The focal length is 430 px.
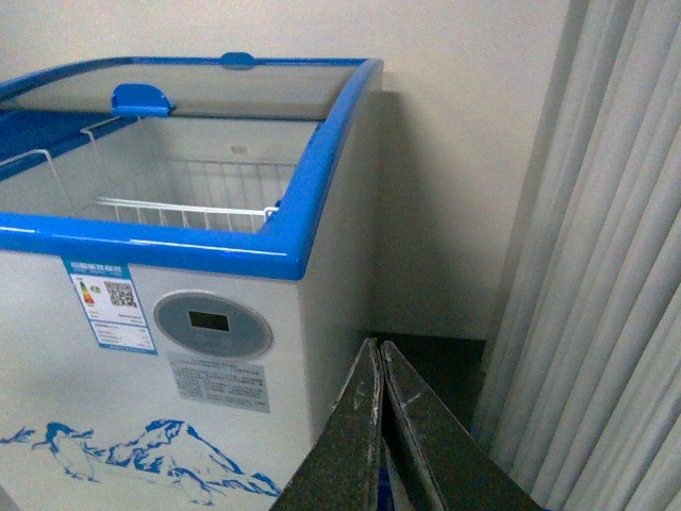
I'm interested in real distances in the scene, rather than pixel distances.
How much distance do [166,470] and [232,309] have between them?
0.32m

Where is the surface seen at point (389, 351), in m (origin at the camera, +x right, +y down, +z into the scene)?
(0.011, 0.020, 0.091)

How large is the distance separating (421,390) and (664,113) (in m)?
0.49

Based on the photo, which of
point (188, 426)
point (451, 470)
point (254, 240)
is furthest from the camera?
point (188, 426)

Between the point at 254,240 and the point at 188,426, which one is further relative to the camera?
the point at 188,426

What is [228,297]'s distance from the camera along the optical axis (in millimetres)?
372

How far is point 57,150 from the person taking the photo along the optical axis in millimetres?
706

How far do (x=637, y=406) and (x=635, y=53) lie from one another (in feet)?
1.26

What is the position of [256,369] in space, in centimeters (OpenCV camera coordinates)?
(-8.2, 10.7, 41.6)

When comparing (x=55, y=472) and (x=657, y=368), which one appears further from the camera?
(x=55, y=472)

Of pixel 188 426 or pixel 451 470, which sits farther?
pixel 188 426

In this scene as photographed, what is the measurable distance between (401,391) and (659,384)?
46.6 cm

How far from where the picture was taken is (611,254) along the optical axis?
500 millimetres

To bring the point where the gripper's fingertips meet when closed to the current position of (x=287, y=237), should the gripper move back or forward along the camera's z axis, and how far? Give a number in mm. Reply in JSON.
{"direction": "forward", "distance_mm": 253}

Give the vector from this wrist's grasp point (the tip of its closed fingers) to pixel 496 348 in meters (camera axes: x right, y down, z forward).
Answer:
(0.326, 0.167, 0.808)

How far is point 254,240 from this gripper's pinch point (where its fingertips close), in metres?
0.27

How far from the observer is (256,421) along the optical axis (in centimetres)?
46.0

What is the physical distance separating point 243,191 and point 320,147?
0.57 m

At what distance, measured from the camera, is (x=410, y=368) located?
3.38 inches

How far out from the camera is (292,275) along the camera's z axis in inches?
13.57

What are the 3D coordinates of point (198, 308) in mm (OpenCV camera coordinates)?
(-130, 43, 386)

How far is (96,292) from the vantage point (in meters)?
0.41

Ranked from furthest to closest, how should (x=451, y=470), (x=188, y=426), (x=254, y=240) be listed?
(x=188, y=426) → (x=254, y=240) → (x=451, y=470)

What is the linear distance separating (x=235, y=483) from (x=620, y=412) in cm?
47.6

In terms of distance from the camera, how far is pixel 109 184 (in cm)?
82.2

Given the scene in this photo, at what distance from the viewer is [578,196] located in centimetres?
60.2

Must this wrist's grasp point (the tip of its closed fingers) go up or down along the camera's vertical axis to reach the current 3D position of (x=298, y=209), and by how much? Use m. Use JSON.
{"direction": "up", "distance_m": 0.069}
